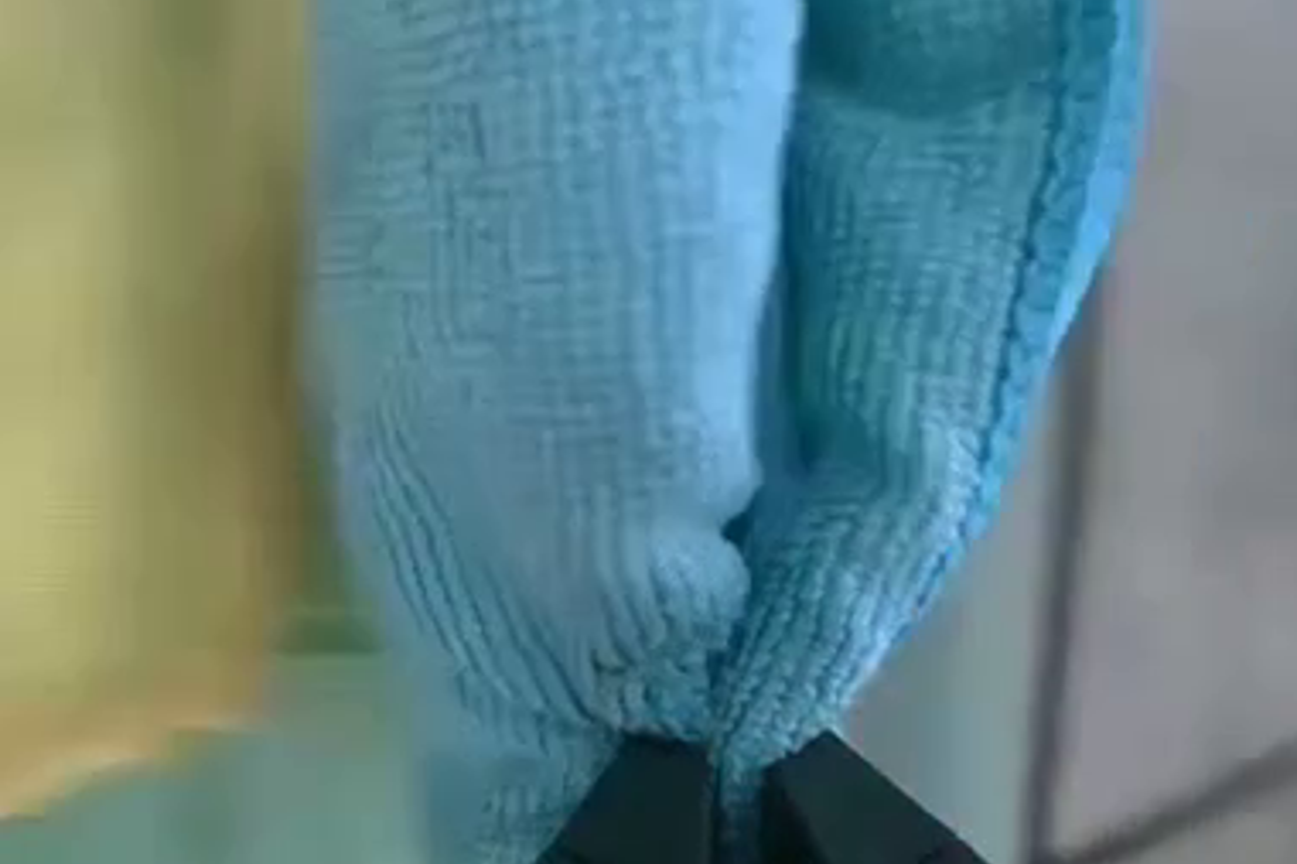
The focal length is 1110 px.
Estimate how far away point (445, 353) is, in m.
0.10
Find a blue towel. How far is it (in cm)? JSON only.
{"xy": [721, 165], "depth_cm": 9.2}
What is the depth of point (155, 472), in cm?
12.2
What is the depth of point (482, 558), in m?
0.10
